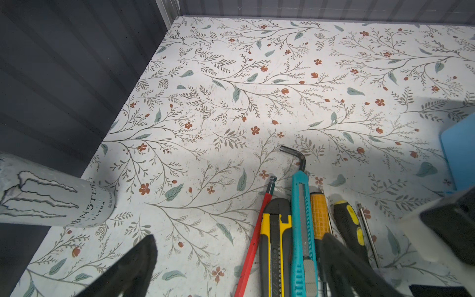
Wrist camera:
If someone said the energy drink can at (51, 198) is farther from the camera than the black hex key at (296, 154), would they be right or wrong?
wrong
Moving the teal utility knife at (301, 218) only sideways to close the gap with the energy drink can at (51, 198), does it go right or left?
left
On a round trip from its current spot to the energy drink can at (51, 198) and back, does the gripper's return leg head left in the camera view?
no
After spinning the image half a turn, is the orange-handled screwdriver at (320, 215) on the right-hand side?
no
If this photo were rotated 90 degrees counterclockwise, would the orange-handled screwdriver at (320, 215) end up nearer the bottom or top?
top
